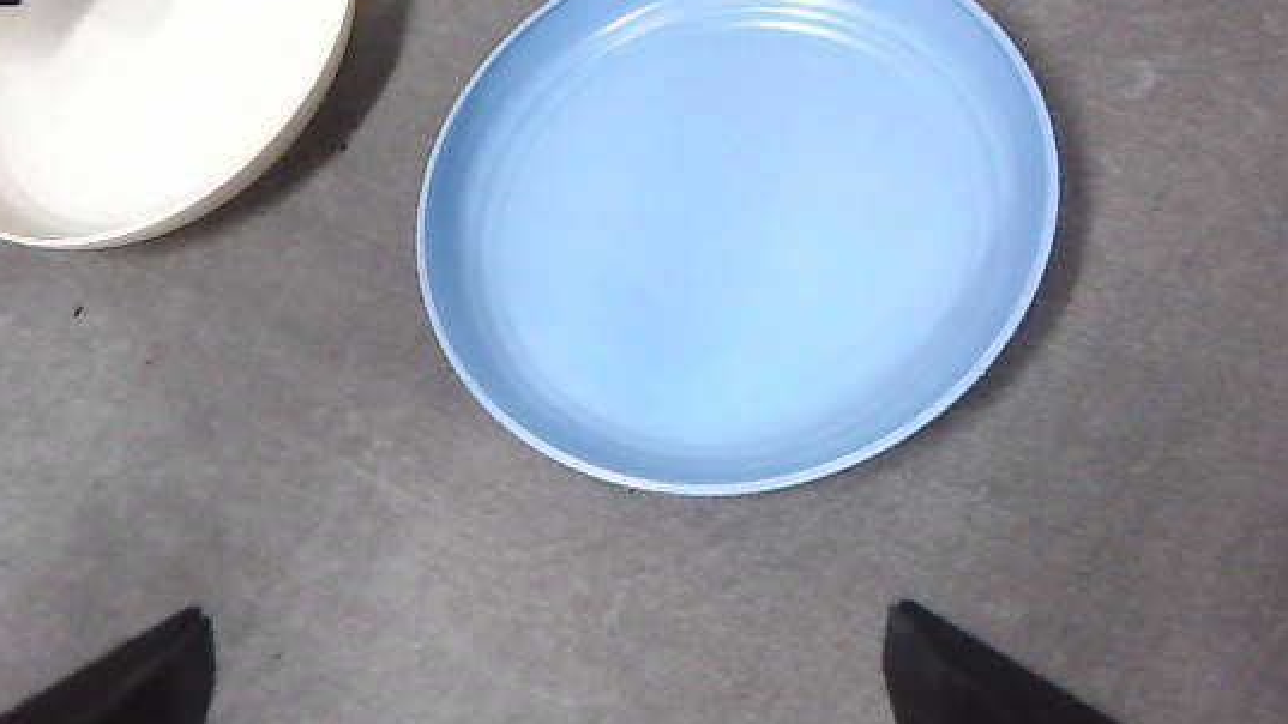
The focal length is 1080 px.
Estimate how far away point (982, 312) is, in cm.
31.7
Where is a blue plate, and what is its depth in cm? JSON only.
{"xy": [747, 204], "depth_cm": 36.1}
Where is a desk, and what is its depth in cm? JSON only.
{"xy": [485, 626], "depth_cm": 33.9}
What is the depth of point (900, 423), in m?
0.306
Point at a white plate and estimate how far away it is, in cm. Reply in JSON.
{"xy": [149, 37], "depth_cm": 45.9}
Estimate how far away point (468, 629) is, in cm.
34.0
